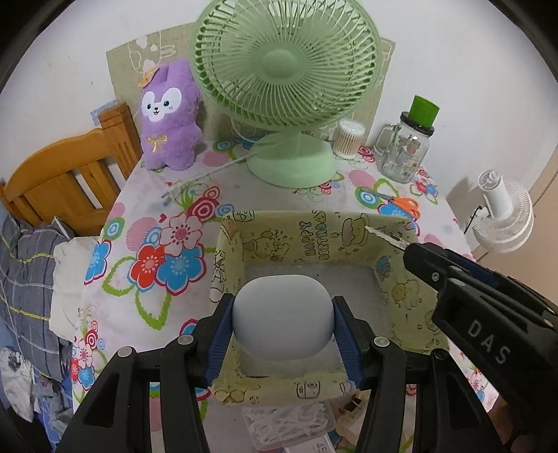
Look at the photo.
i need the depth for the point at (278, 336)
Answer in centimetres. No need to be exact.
10 cm.
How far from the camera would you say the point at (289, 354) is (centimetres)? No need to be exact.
10 cm.
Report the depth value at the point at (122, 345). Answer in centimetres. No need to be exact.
19 cm.
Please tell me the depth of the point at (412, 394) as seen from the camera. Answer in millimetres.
181 mm.
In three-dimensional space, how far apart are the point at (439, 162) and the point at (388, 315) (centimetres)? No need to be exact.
58 cm.
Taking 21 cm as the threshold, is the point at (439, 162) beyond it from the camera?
Yes.
